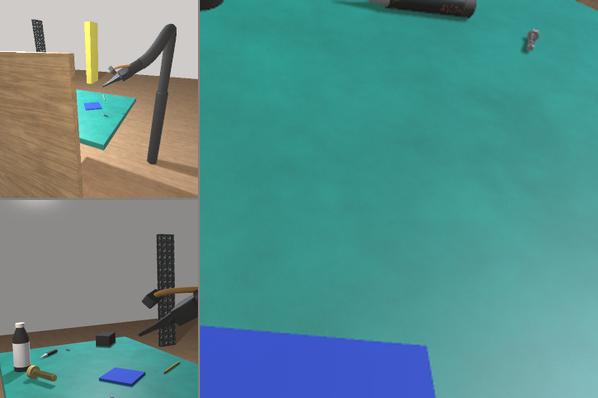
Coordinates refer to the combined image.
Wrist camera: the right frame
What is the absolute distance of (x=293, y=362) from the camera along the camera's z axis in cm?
25.3

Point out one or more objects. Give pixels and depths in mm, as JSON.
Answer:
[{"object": "marker", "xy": [418, 0], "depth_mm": 499}]

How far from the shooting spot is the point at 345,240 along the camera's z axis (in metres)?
0.319

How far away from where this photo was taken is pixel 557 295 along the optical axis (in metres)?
0.333

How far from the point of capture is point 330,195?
33.9 centimetres
